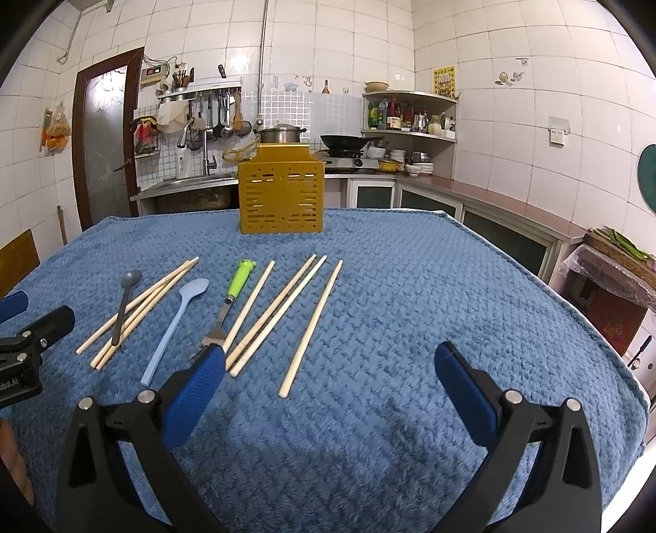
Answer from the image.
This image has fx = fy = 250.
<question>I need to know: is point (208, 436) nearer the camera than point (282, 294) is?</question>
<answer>Yep</answer>
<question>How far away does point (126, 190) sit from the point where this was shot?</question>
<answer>136.4 cm</answer>
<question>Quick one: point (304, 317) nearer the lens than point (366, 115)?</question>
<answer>Yep</answer>
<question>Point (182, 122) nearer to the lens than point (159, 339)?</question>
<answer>Nope</answer>
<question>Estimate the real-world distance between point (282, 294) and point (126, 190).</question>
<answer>192.9 cm</answer>
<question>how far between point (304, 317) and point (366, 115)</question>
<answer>201.7 cm</answer>
